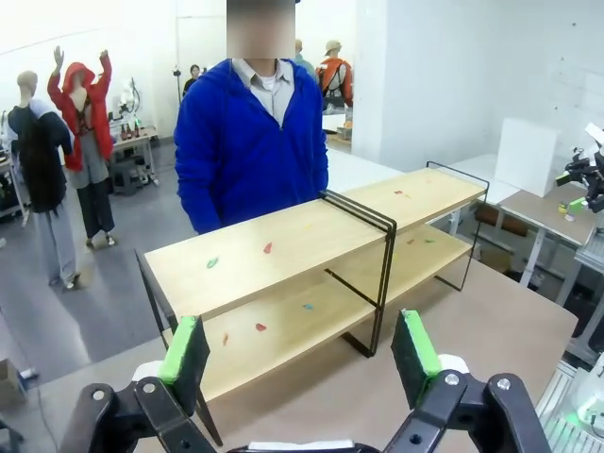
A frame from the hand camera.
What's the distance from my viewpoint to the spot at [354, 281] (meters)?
0.80
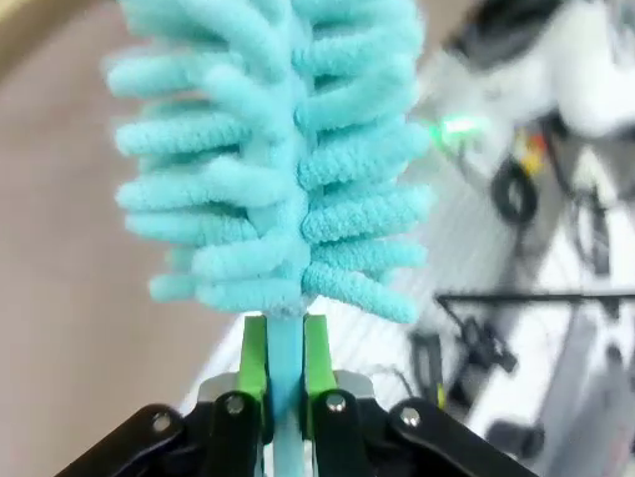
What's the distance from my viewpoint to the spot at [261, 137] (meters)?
0.10
